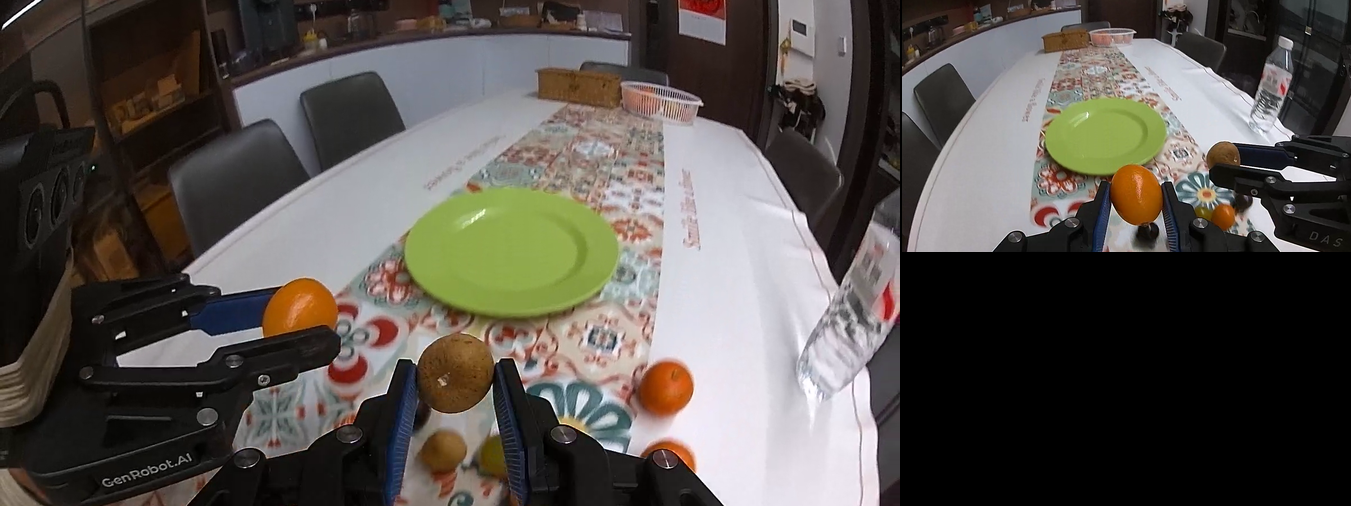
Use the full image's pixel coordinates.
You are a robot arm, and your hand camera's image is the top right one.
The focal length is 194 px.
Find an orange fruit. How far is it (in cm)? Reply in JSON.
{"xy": [1137, 194], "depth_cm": 10.2}
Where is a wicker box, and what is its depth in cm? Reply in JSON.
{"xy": [1064, 41], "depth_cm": 89.2}
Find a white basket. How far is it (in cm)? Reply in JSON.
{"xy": [1112, 36], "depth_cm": 91.8}
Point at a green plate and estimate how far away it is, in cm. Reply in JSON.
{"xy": [1106, 135], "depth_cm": 34.8}
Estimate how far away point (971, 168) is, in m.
0.270
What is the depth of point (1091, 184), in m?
0.267
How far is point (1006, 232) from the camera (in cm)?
19.2
